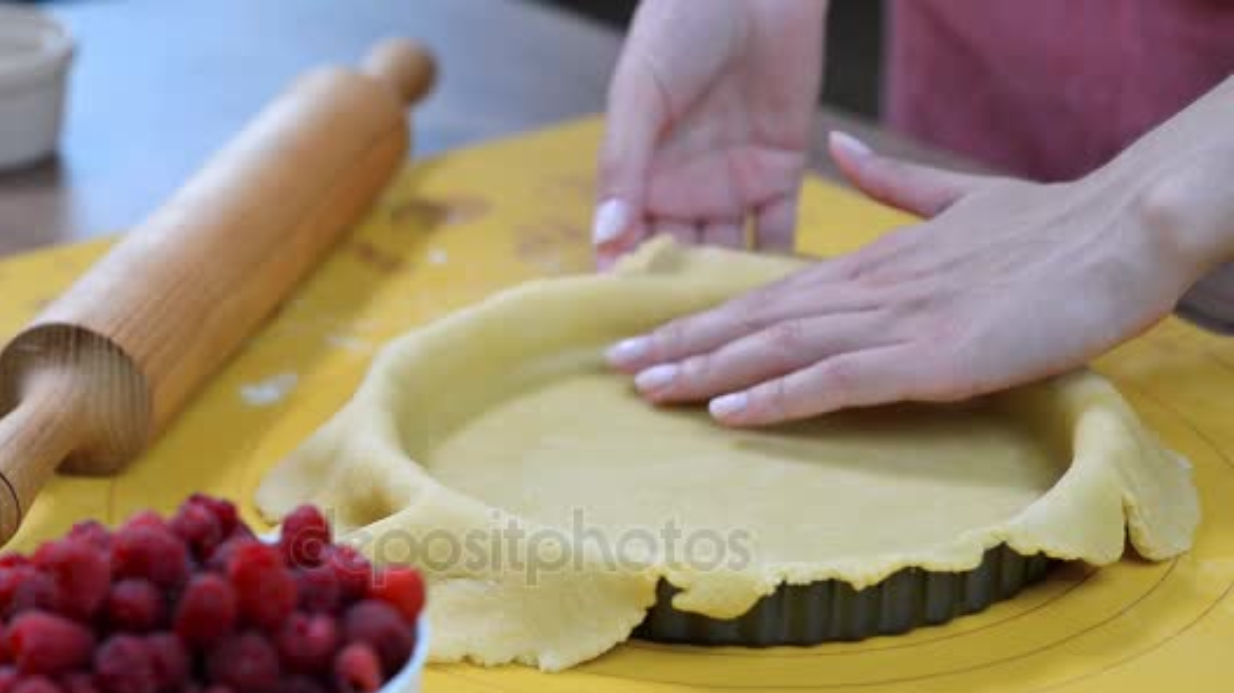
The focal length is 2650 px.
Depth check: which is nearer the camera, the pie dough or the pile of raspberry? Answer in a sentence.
Of the pie dough and the pile of raspberry, the one in front from the camera's view is the pile of raspberry.
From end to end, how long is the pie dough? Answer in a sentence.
The physical length of the pie dough comes to roughly 31.8 cm.
